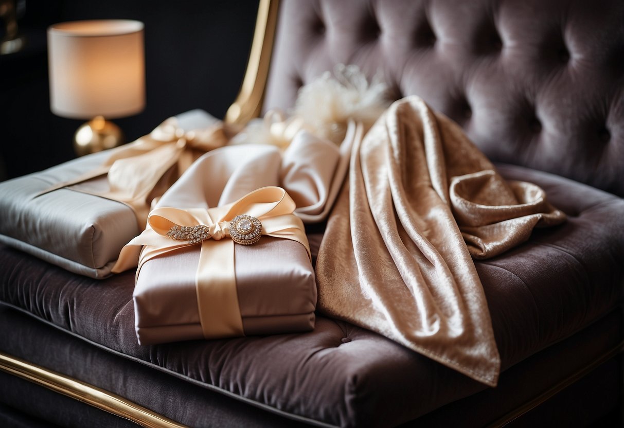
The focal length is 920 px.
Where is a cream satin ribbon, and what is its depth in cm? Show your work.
Position in the image: (216, 250)
Opposite edges: (113, 270), (295, 207)
Apparent size = sqrt((295 - 113)^2 + (270 - 207)^2) = 193 px
Real size: about 25.8 cm
Distance = focal length * real size / apparent size = 920 * 25.8 / 193 = 123.0 cm
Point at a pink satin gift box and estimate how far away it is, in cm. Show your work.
Position in the image: (257, 291)
Opposite edges: (135, 304), (314, 281)
Apparent size = sqrt((314 - 135)^2 + (304 - 281)^2) = 180 px
Real size: about 22.8 cm
Distance = focal length * real size / apparent size = 920 * 22.8 / 180 = 116.5 cm
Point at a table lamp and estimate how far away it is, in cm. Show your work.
Position in the image: (96, 78)
Opposite edges: (96, 150), (97, 20)
Apparent size = sqrt((97 - 96)^2 + (150 - 20)^2) = 130 px
Real size: about 26.6 cm
Distance = focal length * real size / apparent size = 920 * 26.6 / 130 = 188.2 cm
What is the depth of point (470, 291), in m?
1.188
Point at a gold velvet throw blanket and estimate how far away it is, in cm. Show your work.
Position in the image: (424, 239)
Opposite edges: (416, 96), (428, 356)
Apparent size = sqrt((428 - 416)^2 + (356 - 96)^2) = 260 px
Real size: about 37.2 cm
Distance = focal length * real size / apparent size = 920 * 37.2 / 260 = 131.6 cm
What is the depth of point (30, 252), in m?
1.347
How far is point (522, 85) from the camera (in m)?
1.581
